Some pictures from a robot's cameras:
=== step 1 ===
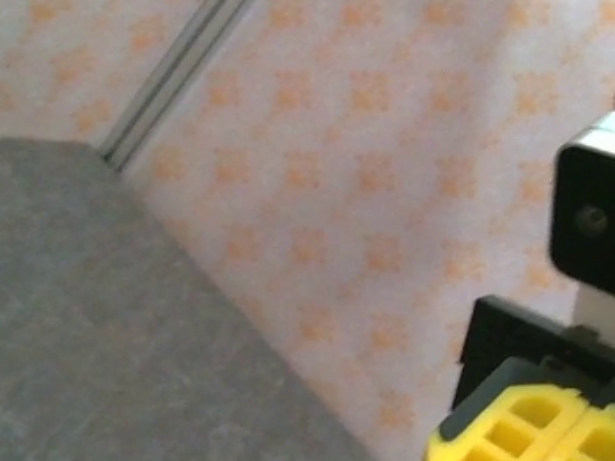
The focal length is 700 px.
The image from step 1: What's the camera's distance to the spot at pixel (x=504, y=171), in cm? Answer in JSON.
{"value_cm": 75.5}
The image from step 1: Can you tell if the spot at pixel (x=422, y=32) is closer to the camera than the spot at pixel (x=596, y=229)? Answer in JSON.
{"value": false}
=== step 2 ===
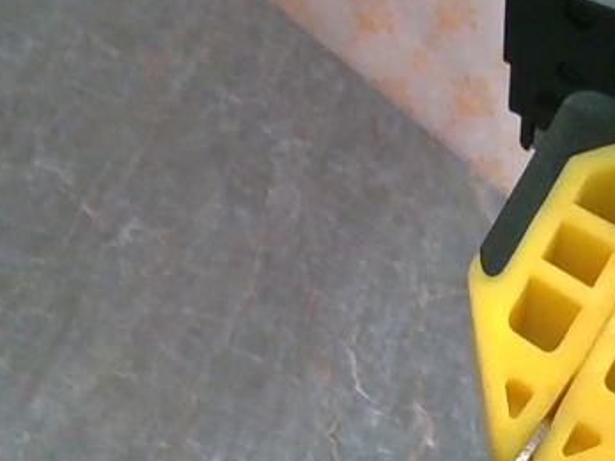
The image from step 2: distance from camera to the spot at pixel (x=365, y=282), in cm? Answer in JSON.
{"value_cm": 55.8}
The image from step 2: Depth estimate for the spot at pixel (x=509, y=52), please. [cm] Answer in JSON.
{"value_cm": 15.2}
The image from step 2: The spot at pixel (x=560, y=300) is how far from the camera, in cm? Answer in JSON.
{"value_cm": 11.4}
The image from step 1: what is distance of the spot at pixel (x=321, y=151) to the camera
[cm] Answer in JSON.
{"value_cm": 84.2}
